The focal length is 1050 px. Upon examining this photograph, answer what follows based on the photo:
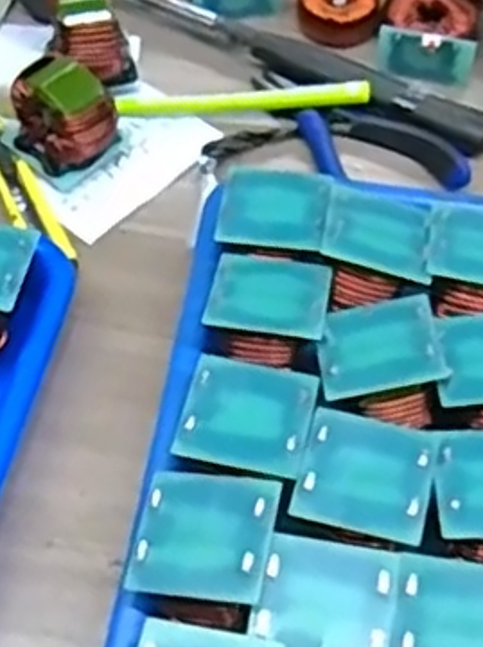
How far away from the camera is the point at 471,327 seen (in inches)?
16.61

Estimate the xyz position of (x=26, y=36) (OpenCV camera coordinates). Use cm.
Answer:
(-12.1, -16.1, 59.3)

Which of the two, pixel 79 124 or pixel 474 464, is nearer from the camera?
pixel 474 464

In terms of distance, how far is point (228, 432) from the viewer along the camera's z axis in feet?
1.281

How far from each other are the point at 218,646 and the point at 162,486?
0.207 feet

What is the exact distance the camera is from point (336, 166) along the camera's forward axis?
1.714ft

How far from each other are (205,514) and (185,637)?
0.044 meters

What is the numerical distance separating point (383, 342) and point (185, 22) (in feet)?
0.847

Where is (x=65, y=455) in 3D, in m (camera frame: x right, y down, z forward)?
(-0.073, 0.055, 0.440)

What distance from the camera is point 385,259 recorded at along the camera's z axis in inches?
17.10

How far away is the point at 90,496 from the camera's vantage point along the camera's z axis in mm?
430

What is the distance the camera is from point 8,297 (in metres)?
0.424

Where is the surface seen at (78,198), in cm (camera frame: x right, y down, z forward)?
(-7.9, -6.1, 51.6)

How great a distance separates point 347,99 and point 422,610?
0.277m

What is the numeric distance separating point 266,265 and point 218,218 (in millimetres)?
31

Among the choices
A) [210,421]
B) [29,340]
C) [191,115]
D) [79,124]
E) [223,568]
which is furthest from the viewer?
[191,115]

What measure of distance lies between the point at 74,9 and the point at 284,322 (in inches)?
8.57

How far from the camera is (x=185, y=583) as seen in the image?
0.359 meters

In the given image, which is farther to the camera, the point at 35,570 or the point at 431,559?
the point at 35,570

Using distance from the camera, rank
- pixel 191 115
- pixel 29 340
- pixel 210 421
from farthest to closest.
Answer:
pixel 191 115 → pixel 29 340 → pixel 210 421

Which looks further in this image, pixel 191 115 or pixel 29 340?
pixel 191 115

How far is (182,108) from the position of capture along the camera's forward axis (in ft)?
1.794

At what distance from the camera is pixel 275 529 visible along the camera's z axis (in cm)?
36.6
